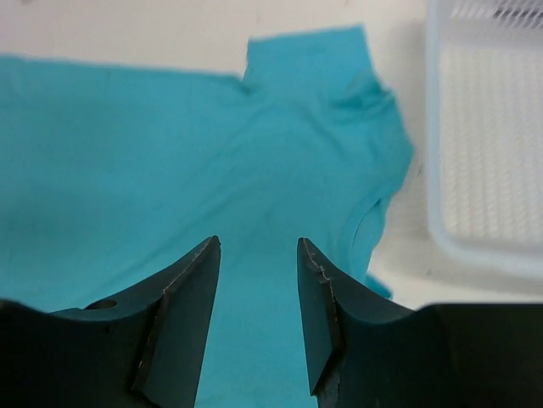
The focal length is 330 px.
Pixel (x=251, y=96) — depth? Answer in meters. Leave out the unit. 0.437
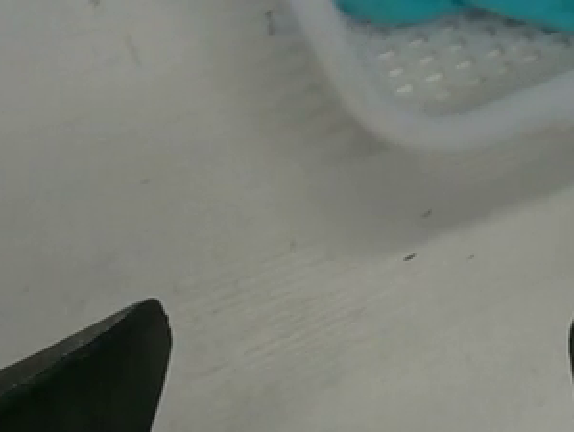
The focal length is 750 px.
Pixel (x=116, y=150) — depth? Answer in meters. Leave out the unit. 0.344
